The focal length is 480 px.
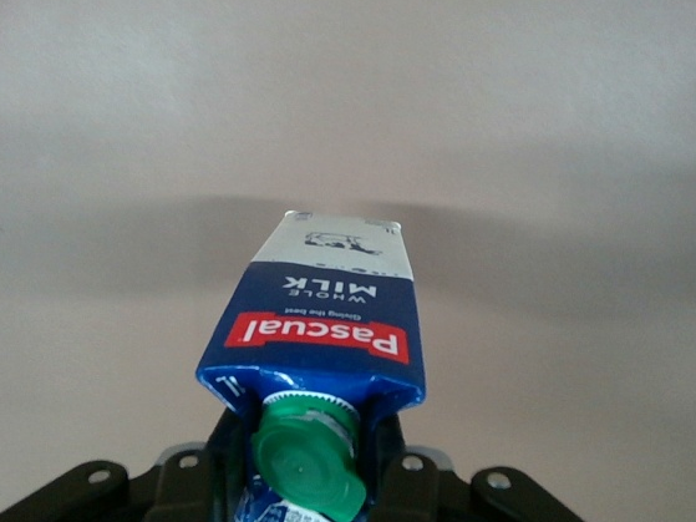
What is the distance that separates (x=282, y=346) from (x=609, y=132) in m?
0.410

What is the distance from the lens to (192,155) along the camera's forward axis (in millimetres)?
438

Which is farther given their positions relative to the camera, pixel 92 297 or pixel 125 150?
pixel 92 297

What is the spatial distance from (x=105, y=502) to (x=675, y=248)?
517mm

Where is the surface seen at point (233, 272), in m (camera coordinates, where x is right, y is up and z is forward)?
(-0.112, -0.011, 0.473)

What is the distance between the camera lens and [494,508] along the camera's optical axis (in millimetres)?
101

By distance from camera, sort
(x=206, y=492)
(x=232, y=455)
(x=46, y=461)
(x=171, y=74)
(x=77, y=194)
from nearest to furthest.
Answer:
(x=206, y=492) → (x=232, y=455) → (x=171, y=74) → (x=77, y=194) → (x=46, y=461)

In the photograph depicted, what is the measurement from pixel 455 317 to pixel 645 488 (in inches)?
12.34

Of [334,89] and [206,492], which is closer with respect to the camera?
[206,492]

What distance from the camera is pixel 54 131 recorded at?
43.2cm

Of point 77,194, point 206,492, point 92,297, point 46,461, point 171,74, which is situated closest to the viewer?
point 206,492

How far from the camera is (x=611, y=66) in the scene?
414 millimetres

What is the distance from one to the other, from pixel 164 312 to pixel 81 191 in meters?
0.140

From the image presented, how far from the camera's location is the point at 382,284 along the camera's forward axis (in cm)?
18.1

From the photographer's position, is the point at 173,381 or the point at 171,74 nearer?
the point at 171,74

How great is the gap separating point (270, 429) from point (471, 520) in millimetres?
54

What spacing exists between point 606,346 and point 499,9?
1.121 feet

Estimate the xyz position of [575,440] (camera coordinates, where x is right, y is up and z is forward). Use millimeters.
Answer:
(250, -197, 529)

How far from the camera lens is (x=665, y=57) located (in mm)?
412

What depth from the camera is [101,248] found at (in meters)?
0.466

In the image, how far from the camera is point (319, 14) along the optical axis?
1.321ft

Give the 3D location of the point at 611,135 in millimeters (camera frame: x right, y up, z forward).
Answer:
(236, 113, 431)

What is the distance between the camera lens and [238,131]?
432 mm
